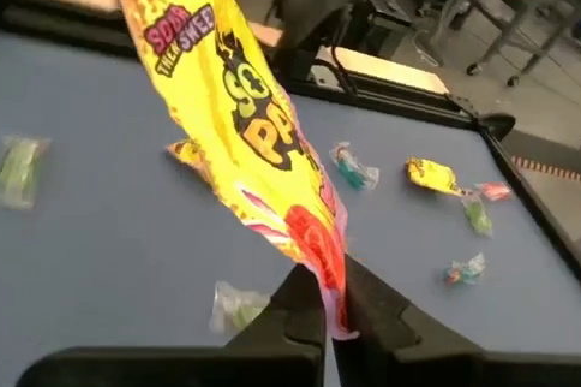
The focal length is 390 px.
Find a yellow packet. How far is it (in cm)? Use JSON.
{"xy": [430, 176], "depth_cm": 50.8}
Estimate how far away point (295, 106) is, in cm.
52.9
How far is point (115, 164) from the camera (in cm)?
35.8
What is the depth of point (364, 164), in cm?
50.4
